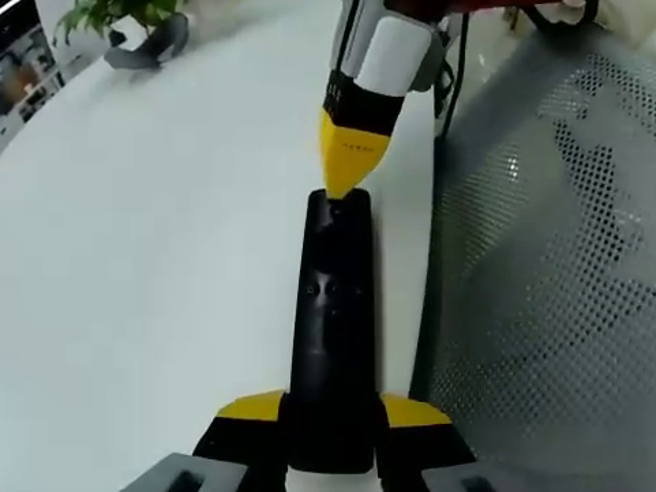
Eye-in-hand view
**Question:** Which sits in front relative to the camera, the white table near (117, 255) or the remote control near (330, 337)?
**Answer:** the remote control

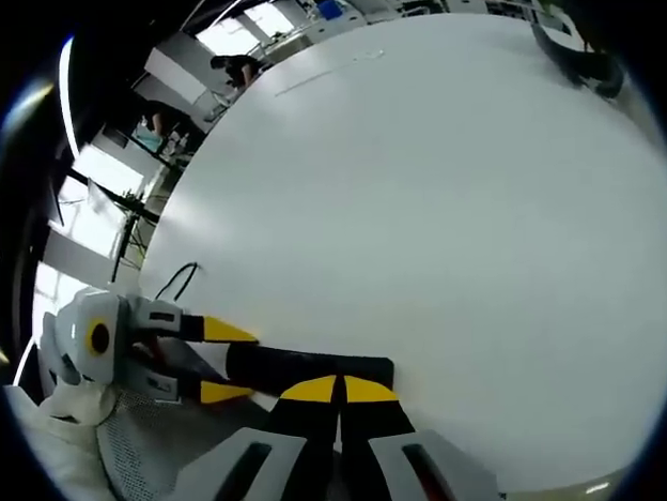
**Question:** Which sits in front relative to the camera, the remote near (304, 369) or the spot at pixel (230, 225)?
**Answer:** the remote near (304, 369)

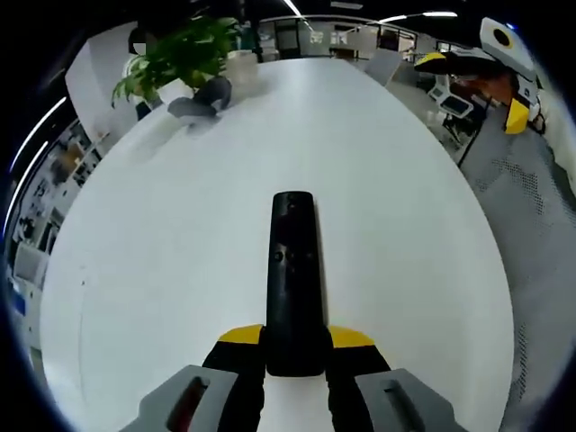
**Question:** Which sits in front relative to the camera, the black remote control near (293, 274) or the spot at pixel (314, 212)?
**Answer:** the black remote control near (293, 274)

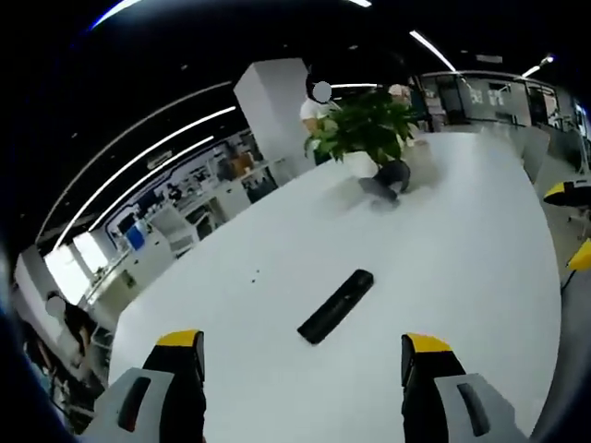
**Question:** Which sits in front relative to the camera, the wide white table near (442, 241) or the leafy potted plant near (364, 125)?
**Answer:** the wide white table

